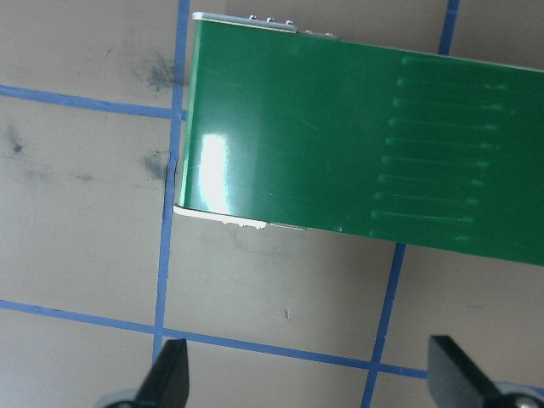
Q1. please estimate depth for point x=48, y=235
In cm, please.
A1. 42.4 cm.

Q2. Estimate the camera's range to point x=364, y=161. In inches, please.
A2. 12.3 in.

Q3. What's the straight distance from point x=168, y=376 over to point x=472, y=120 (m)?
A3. 0.281 m.

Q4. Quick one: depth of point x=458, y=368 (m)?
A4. 0.120 m.

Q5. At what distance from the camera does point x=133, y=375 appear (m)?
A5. 0.452 m.

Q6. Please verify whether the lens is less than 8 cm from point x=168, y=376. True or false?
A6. False.

